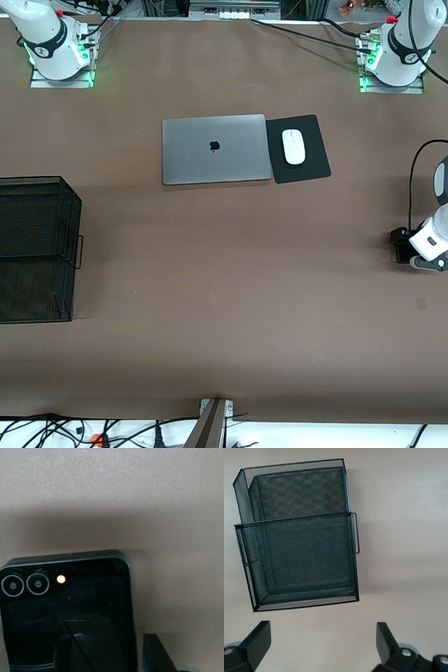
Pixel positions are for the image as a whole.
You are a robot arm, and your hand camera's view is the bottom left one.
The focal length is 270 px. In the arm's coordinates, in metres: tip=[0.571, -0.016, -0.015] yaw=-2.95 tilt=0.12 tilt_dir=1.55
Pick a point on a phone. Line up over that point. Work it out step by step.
Phone: at (67, 611)
Going straight down, the gripper lands at: (66, 639)
Offset right in the picture ~ 0.004 m
Offset up in the picture ~ 0.033 m
Picture right, in the arm's axes = (cos(yaw), sin(yaw)) = (cos(-2.95), sin(-2.95)) = (-0.982, -0.190)
Picture up, in the arm's axes = (-sin(yaw), cos(yaw)) = (0.190, -0.982)
Move = offset right * picture right + offset up * picture up = 0.004 * (-0.982, -0.190) + 0.033 * (0.190, -0.982) = (0.002, -0.033) m
Target = tip + move = (0.571, -0.016) + (0.002, -0.033) = (0.573, -0.049) m
Distance to move = sqrt(0.002**2 + (-0.033)**2) = 0.033 m
Lined up to begin with (within 0.02 m)? 0.033 >= 0.02, so no
